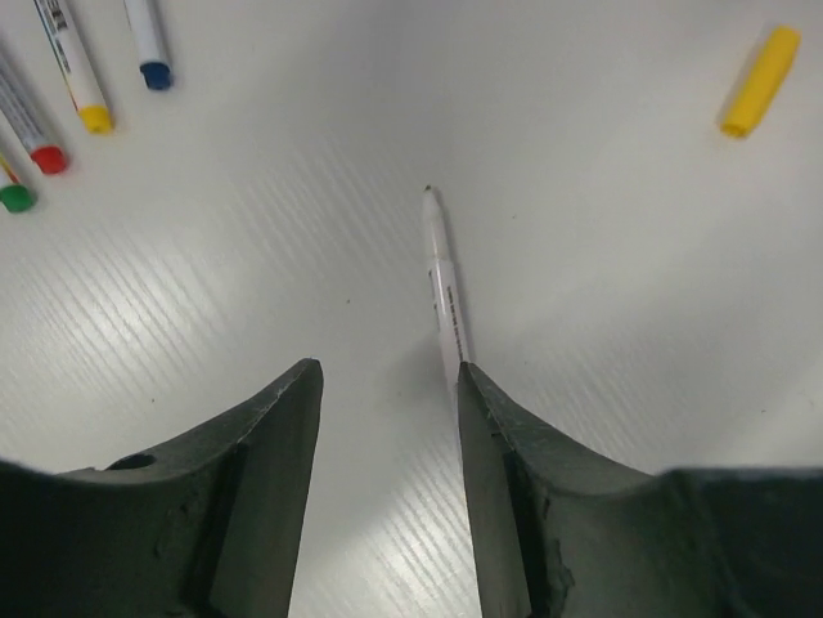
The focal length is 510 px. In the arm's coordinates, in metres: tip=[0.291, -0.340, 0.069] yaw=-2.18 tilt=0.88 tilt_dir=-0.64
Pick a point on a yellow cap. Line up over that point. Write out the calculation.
Yellow cap: pixel (769, 70)
Spot straight below the gripper: (410, 361)
Gap right in the picture ≈ 0.139 m
Gap up in the picture ≈ 0.114 m
Picture right, in the arm's axes = (cos(yaw), sin(yaw)) = (cos(-2.18), sin(-2.18)) = (-0.572, -0.820)
Picture up, in the arm's axes = (-sin(yaw), cos(yaw)) = (0.820, -0.572)
Move = gap right × picture right + gap up × picture up = 0.139 × (-0.572, -0.820) + 0.114 × (0.820, -0.572) = (0.014, -0.179) m
Goal = tip + move = (0.291, -0.340) + (0.014, -0.179) = (0.305, -0.519) m
Distance to move = √(0.014² + (-0.179)²) = 0.180 m
Already lined up (within 0.02 m)? 0.180 ≥ 0.02, so no
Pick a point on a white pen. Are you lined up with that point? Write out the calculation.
White pen: pixel (441, 269)
Spot straight below the gripper: (410, 361)
Gap right in the picture ≈ 0.012 m
Gap up in the picture ≈ 0.037 m
Picture right, in the arm's axes = (cos(yaw), sin(yaw)) = (cos(-2.18), sin(-2.18)) = (-0.572, -0.820)
Picture up, in the arm's axes = (-sin(yaw), cos(yaw)) = (0.820, -0.572)
Move = gap right × picture right + gap up × picture up = 0.012 × (-0.572, -0.820) + 0.037 × (0.820, -0.572) = (0.023, -0.031) m
Goal = tip + move = (0.291, -0.340) + (0.023, -0.031) = (0.314, -0.371) m
Distance to move = √(0.023² + (-0.031)²) = 0.039 m
Lined up (within 0.02 m)? 0.039 ≥ 0.02, so no
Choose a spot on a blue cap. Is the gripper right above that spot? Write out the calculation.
Blue cap: pixel (156, 71)
Spot straight below the gripper: (410, 361)
Gap right in the picture ≈ -0.099 m
Gap up in the picture ≈ 0.112 m
Picture right, in the arm's axes = (cos(yaw), sin(yaw)) = (cos(-2.18), sin(-2.18)) = (-0.572, -0.820)
Picture up, in the arm's axes = (-sin(yaw), cos(yaw)) = (0.820, -0.572)
Move = gap right × picture right + gap up × picture up = -0.099 × (-0.572, -0.820) + 0.112 × (0.820, -0.572) = (0.148, 0.017) m
Goal = tip + move = (0.291, -0.340) + (0.148, 0.017) = (0.439, -0.323) m
Distance to move = √(0.148² + 0.017²) = 0.149 m
Lined up (within 0.02 m)? 0.149 ≥ 0.02, so no
